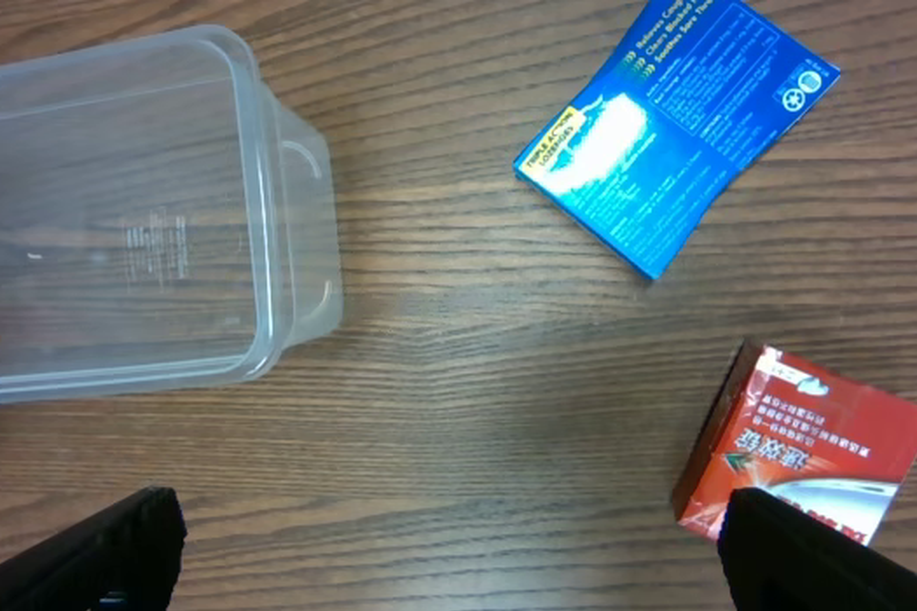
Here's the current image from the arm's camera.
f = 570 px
Which edge of the photo, right or left, is the blue packet at <706, 84> farther from?
left
If the robot turned its wrist camera as little as possible so that the blue packet at <706, 84> just slipped out of view, would it turn left or right?
left
